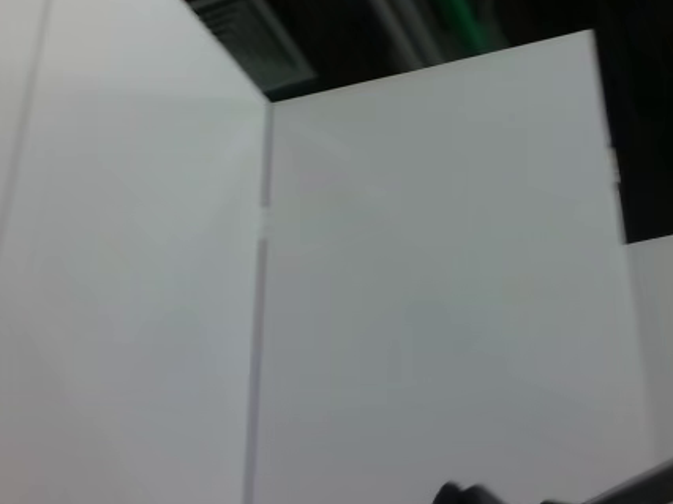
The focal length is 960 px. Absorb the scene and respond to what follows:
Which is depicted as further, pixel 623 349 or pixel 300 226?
pixel 300 226

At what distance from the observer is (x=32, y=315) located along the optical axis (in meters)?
0.70

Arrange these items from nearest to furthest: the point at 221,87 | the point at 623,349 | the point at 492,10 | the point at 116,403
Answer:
the point at 116,403, the point at 623,349, the point at 221,87, the point at 492,10

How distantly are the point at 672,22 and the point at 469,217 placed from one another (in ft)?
8.31

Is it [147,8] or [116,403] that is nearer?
[116,403]

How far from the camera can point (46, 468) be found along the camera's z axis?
0.68 m

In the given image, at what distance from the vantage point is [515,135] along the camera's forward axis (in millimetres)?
1073

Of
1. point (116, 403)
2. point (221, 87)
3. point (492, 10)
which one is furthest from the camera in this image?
point (492, 10)

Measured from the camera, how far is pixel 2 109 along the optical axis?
71.9cm

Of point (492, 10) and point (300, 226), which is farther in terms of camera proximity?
point (492, 10)

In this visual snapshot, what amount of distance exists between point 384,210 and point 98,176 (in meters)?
0.36

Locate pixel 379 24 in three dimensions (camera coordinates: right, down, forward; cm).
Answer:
(12.6, -66.7, 283.2)

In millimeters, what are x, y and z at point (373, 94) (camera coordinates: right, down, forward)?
(45, -192, 1170)

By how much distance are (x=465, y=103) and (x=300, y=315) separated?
0.31 meters

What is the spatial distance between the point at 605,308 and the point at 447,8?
2104mm

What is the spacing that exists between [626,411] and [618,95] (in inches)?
113.90

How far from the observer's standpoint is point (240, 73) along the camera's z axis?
1148 mm

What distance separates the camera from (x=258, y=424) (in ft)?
3.25

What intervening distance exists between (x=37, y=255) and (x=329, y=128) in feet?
1.69

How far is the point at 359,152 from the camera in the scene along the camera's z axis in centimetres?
113.1

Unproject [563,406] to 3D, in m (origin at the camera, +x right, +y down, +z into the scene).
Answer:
(0.209, 0.144, 0.906)

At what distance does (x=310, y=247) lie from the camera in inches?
42.67

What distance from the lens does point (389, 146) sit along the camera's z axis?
112.1 cm
